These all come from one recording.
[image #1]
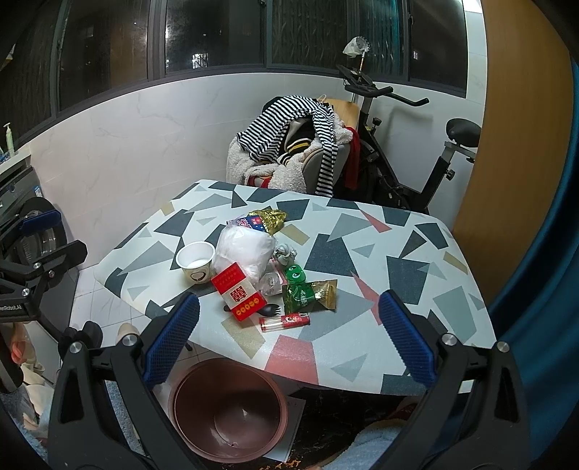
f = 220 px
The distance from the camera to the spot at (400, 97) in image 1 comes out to 106.2 centimetres.
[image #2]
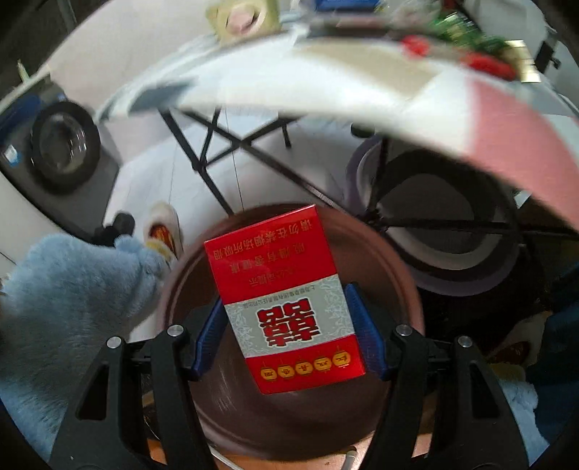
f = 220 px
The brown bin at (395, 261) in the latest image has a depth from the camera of 18.5 centimetres.
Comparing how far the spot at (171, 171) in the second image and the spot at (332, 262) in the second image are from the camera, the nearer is the spot at (332, 262) in the second image.
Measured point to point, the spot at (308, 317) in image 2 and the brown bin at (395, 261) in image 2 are 12.7 centimetres apart.
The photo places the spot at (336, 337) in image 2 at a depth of 9.1 centimetres.
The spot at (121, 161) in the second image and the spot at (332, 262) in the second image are 156.6 centimetres apart.
